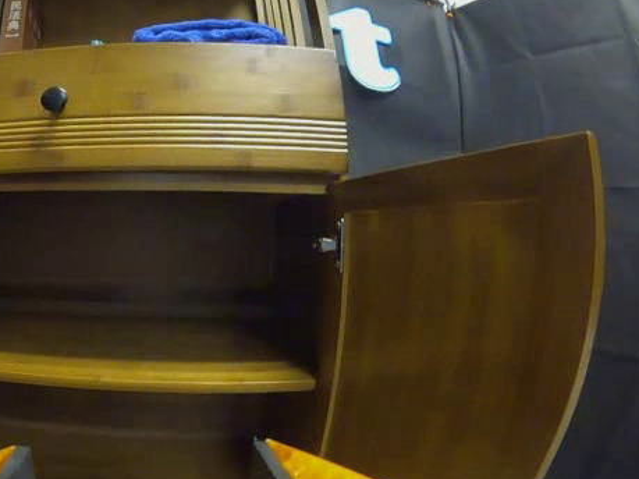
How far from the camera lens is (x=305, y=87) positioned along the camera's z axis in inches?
16.77

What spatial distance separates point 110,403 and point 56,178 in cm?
59.5

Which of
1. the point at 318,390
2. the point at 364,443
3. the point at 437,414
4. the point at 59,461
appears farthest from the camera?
the point at 59,461

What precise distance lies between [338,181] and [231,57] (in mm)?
172

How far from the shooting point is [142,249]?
73.8 cm

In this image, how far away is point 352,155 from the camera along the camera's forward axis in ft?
3.495

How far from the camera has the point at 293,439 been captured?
52.5cm

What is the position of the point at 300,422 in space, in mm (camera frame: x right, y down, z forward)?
(-8, 249, 507)

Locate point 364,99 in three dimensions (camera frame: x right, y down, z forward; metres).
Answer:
(0.136, -0.390, 1.087)

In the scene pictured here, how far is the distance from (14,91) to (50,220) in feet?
1.370

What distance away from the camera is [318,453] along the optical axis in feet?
1.414

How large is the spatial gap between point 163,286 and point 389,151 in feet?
2.218

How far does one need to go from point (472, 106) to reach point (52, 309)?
3.968 ft

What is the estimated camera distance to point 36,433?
66.5 cm

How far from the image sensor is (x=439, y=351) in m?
0.292

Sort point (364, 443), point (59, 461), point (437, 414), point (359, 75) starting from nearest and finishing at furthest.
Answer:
point (437, 414), point (364, 443), point (59, 461), point (359, 75)

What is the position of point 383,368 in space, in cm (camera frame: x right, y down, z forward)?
(5.9, 11.6, 35.4)

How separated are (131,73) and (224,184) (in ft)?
0.501

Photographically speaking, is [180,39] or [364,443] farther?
[180,39]

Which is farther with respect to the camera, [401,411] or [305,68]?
[305,68]

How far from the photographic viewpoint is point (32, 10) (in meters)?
0.551

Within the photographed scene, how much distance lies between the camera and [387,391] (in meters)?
0.344

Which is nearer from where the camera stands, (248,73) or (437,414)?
(437,414)
